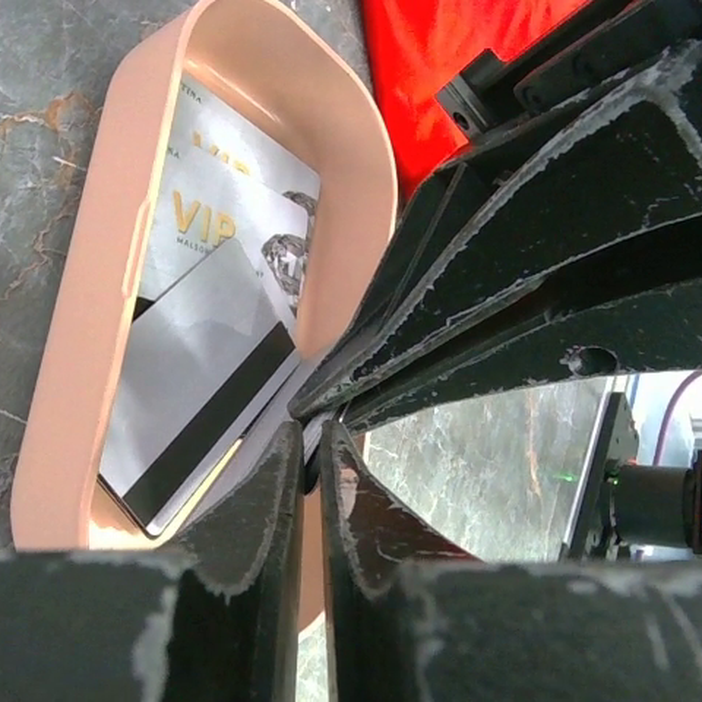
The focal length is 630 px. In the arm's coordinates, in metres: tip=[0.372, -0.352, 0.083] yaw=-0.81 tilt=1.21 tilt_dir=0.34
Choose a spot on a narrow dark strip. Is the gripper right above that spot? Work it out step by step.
Narrow dark strip: at (173, 467)
Going straight down, the gripper lands at: (164, 435)
Error right in the picture: about 0.004 m
Error up in the picture: about -0.009 m
Picture right, in the arm's axes = (cos(yaw), sin(yaw)) = (cos(-0.81), sin(-0.81)) = (0.689, -0.724)
Picture up, in the arm's axes = (-sin(yaw), cos(yaw)) = (0.724, 0.689)
Move = error right * picture right + error up * picture up = 0.004 * (0.689, -0.724) + (-0.009) * (0.724, 0.689) = (-0.004, -0.009) m
Target = tip + move = (0.372, -0.352) + (-0.004, -0.009) = (0.368, -0.361) m
Length of the move = sqrt((-0.004)^2 + (-0.009)^2) = 0.010 m
Lined up (within 0.02 m)? 0.010 < 0.02, so yes
